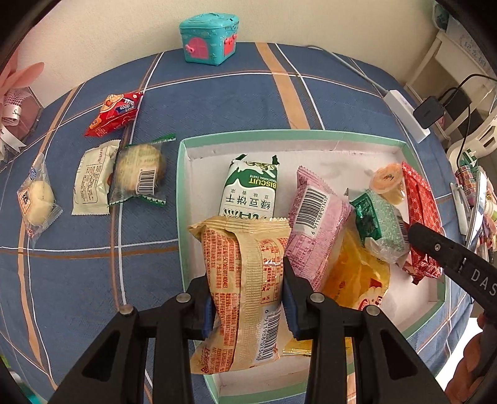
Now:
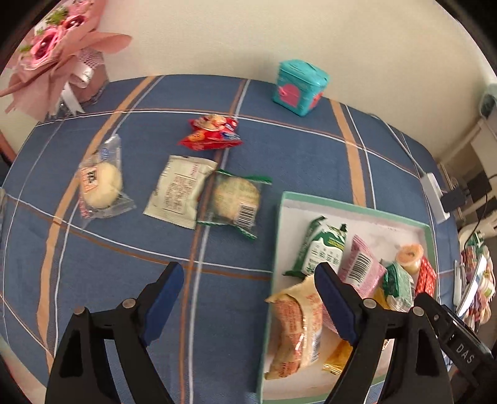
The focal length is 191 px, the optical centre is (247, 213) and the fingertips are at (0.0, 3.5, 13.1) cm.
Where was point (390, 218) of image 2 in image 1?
[348, 138]
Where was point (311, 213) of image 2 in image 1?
[231, 156]
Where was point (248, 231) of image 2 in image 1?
[154, 197]
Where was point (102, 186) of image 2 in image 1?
[34, 203]
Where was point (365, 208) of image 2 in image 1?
[305, 131]
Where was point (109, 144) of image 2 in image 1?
[36, 164]
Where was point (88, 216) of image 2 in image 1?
[33, 235]
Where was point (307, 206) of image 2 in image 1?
[223, 149]
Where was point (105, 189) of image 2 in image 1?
[37, 205]
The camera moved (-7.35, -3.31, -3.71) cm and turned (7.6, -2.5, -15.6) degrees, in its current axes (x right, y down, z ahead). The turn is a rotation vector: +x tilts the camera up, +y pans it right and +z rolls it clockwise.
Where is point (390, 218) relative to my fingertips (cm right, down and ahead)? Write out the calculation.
In image 1: (348, 138)
Lens distortion: too large to triangulate
Estimated depth ≈ 22.0 cm
Right of the camera ≈ 20.8 cm
Down from the camera ≈ 0.7 cm
Offset = (right, down, depth) − fingertips = (20.8, 0.7, 22.0) − (0.0, 3.5, 13.1) = (20.8, -2.8, 8.9) cm
Between the fingers? no
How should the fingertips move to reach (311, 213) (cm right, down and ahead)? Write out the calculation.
In image 1: (231, 156)
Lens distortion: small
Without the rotation = (231, 156) rotated by (-7.6, 2.5, 15.6) degrees = (252, 181)
Disparity in x = 252 − 311 = -59 px
Pixels from centre = 252 − 247 = 5 px
Depth = (focal length × move right − pixels from centre × move ahead) ÷ disparity = (191 × (-7.35) − 5 × (-3.71)) ÷ (-59) = (-1403.85 − (-18.55)) ÷ (-59) = -1385.3 ÷ (-59) = 23.5 cm
Right of the camera ≈ 8.1 cm
Down from the camera ≈ 0.0 cm
Offset = (right, down, depth) − fingertips = (8.1, 0.0, 23.5) − (0.0, 3.5, 13.1) = (8.1, -3.5, 10.4) cm
Between the fingers? no
